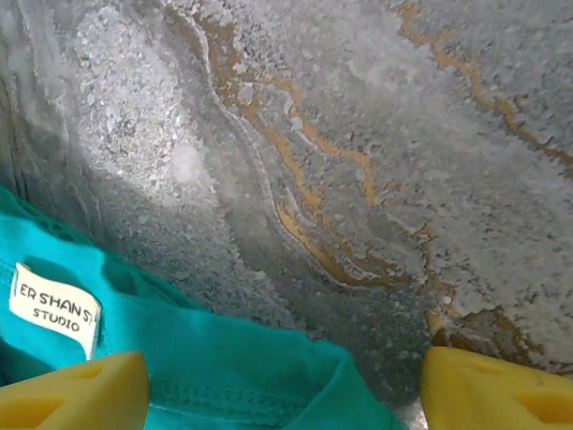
Operator: Which is closer to the gripper's jaws: the t-shirt located at (247,394), or the label located at (57,307)? Answer in a sentence.
Robot: My pick is the t-shirt.
